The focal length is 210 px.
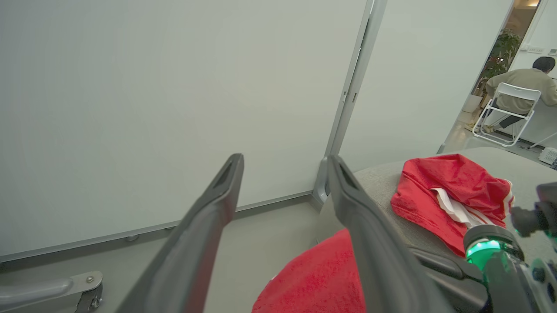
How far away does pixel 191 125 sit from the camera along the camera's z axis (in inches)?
20.87

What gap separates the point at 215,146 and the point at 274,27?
34.3 cm

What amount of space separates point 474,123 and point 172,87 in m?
4.36

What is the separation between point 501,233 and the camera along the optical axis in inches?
6.83

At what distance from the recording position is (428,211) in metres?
0.39

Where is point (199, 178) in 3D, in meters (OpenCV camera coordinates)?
(-0.228, 0.083, 0.611)

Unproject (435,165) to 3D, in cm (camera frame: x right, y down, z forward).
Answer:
(34.0, 3.4, 45.6)

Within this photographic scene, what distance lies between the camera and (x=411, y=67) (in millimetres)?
844

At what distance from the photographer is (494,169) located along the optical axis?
664mm

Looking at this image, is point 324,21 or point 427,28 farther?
point 427,28

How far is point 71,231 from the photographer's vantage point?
0.50 meters

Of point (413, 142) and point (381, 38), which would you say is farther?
point (413, 142)

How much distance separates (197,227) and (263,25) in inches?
21.38

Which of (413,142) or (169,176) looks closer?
(169,176)

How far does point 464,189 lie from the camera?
395mm

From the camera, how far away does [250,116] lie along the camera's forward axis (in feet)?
1.96

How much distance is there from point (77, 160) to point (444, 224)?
0.74 m

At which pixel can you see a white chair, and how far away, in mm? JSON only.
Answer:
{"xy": [517, 91], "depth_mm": 2246}
